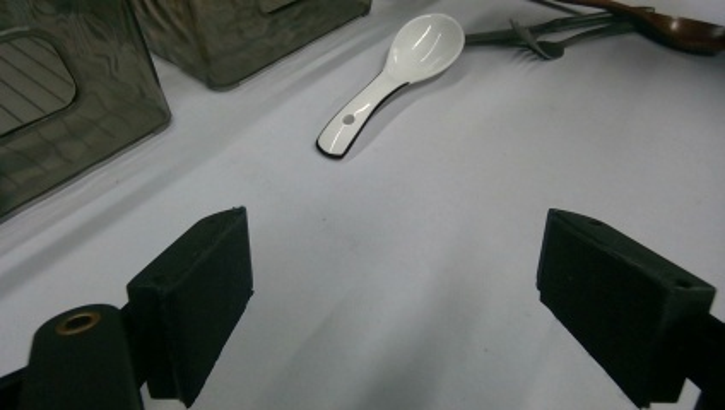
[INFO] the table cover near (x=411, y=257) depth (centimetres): 15.5
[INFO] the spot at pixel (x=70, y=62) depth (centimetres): 13.8
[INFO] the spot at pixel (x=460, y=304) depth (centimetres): 14.4
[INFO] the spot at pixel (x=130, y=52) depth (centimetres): 15.5
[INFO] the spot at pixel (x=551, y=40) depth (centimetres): 28.5
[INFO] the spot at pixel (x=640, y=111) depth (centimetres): 23.7
